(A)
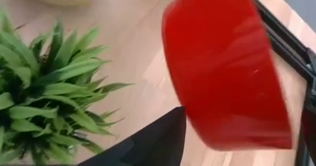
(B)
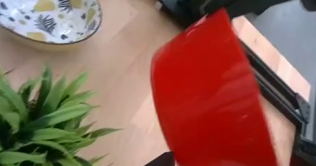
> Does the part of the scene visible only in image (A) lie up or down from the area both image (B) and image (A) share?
down
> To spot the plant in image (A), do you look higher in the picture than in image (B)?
yes
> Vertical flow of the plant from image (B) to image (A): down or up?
up
